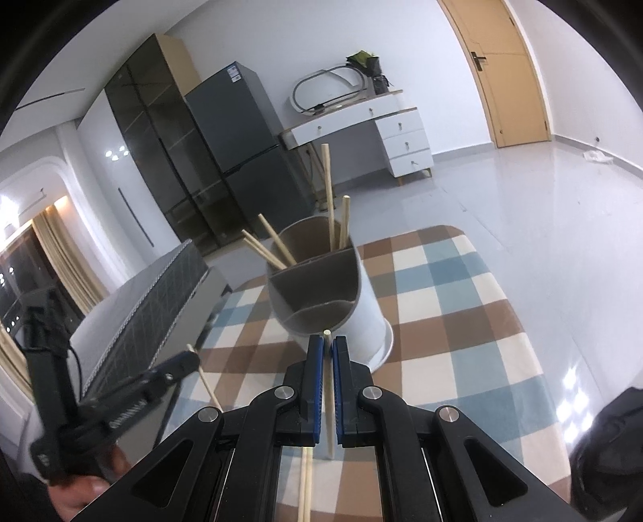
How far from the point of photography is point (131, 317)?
2.191 ft

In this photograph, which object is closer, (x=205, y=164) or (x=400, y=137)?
(x=400, y=137)

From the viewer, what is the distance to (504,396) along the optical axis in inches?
7.49

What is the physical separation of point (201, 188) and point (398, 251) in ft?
6.191

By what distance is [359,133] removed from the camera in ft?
6.178

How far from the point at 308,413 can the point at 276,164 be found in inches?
69.83

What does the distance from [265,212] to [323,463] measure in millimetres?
1802

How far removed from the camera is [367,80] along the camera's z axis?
153.3cm

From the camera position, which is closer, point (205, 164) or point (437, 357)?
point (437, 357)

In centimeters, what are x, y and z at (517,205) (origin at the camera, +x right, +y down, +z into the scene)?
(100.6, -39.0, 98.9)

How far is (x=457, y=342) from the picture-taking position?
27.1cm

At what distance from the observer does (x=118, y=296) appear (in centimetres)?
103.2

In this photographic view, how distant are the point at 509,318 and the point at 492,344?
0.048m

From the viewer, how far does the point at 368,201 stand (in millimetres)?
1732

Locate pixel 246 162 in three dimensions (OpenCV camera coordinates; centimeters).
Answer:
(-59.0, -83.3, 157.1)

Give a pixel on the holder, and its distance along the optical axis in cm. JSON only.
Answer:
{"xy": [346, 309], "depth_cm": 24.1}

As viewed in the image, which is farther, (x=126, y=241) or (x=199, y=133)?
(x=126, y=241)

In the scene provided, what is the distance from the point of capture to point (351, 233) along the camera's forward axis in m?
1.428
